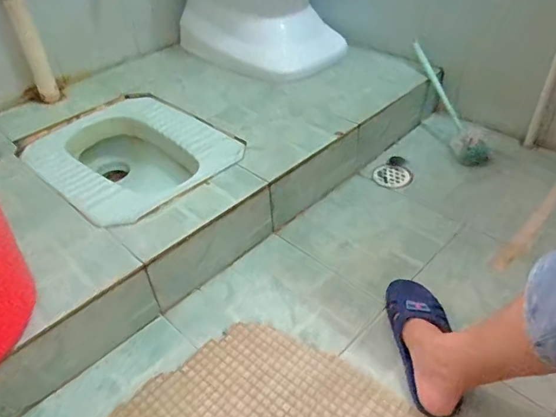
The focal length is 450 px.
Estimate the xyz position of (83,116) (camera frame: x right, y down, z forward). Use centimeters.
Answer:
(-49.6, -23.4, 115.7)

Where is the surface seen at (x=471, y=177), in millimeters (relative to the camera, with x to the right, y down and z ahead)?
(501, -81, 1170)

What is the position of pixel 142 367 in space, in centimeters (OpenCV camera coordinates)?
(-23.2, 27.0, 77.3)

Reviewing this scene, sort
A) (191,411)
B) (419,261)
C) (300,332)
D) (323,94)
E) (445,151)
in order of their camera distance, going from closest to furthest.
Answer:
(191,411) < (300,332) < (419,261) < (445,151) < (323,94)

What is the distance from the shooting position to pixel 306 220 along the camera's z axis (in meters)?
1.023

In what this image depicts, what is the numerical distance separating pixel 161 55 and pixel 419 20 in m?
0.775

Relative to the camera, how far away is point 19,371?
69.4 cm

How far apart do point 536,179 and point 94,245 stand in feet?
3.388

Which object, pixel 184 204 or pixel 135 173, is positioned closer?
pixel 184 204

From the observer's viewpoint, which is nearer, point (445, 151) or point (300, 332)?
point (300, 332)

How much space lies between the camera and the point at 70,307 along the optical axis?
724 millimetres

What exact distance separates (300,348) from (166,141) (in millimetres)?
589

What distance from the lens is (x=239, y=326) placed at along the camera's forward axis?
2.674 feet

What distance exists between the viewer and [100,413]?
2.323 feet

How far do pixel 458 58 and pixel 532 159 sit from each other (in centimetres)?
40.3

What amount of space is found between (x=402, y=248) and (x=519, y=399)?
361 millimetres

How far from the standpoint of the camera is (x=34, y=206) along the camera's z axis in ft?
2.997

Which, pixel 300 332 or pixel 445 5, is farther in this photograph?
pixel 445 5

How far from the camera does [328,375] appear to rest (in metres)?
0.737

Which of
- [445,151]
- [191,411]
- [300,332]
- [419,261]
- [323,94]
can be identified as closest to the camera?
[191,411]

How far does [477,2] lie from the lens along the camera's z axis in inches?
44.94

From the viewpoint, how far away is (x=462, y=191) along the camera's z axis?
3.891ft

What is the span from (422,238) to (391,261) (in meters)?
0.096
